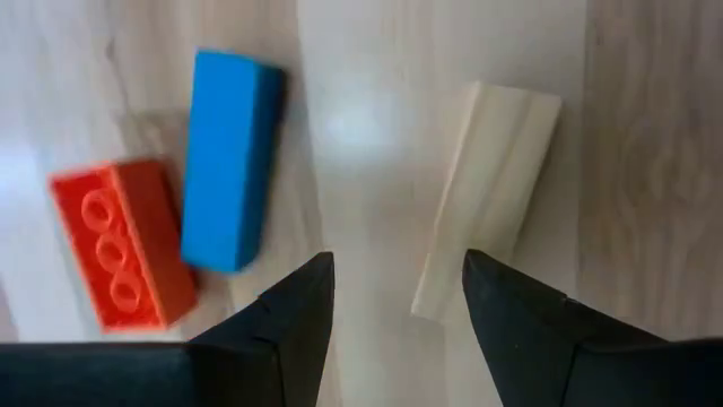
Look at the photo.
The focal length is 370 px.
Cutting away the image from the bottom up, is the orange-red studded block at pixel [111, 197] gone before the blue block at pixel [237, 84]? Yes.
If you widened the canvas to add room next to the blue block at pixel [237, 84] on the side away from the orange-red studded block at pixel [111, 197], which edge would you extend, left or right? Right.
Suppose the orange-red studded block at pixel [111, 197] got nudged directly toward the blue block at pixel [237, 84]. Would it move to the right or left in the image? Right.
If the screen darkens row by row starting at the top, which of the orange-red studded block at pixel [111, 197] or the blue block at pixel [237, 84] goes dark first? The blue block.
